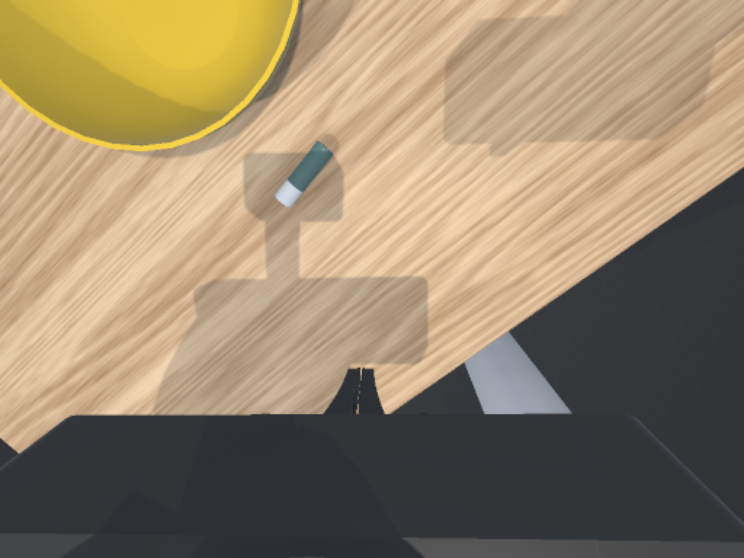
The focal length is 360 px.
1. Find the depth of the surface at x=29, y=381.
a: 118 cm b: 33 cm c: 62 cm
b
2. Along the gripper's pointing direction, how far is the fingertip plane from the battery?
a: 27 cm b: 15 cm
b
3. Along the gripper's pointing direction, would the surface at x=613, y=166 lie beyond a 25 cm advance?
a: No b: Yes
a
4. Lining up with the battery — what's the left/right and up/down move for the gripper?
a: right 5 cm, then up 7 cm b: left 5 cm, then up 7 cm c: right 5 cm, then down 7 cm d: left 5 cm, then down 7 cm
b
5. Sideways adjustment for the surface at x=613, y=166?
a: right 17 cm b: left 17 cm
a
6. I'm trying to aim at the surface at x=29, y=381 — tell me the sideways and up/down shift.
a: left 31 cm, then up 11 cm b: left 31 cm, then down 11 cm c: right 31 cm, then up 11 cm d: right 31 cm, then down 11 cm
b
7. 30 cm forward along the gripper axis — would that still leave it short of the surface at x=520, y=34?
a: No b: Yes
a
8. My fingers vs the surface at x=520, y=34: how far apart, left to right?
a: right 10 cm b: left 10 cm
a
